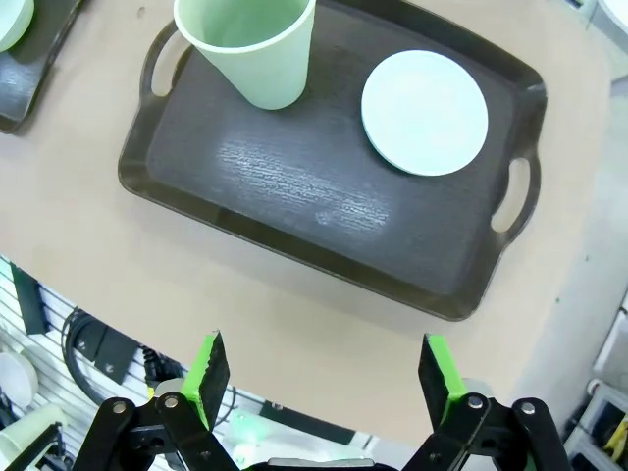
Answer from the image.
How far off is point (396, 439) from whoever took this picture? Report lengths in centimeters. Reply in plain English.
Maybe 37.1 cm.
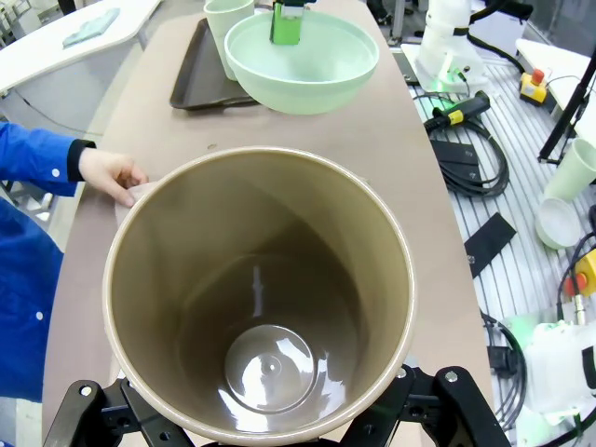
How far off is point (543, 136) from whoever took this picture? Report lengths in centimeters. Reply in plain English.
Maybe 69.3 cm.
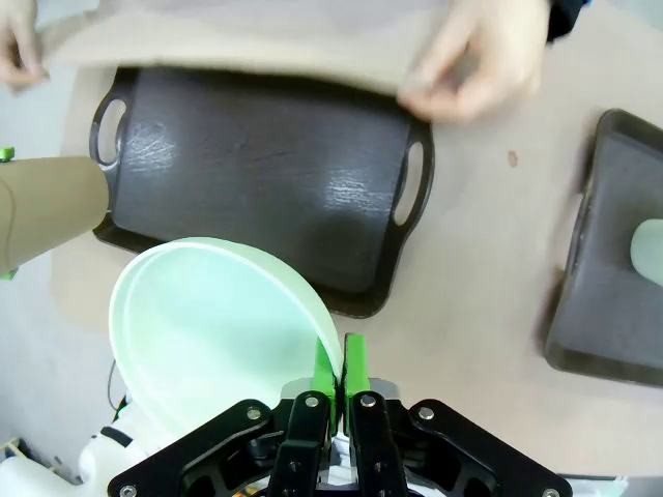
How far off is point (322, 138) from whoever took this picture? Report lengths in centimeters. Reply in plain English.
Maybe 37.7 cm.
